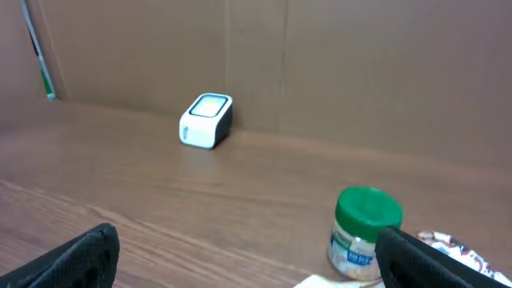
- Fingertips: closer than 40 cm to the jar?
= Yes.
